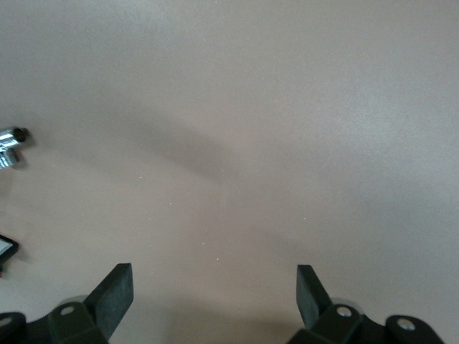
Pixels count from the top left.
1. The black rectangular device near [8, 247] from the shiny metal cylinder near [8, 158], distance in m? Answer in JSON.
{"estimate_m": 0.116}
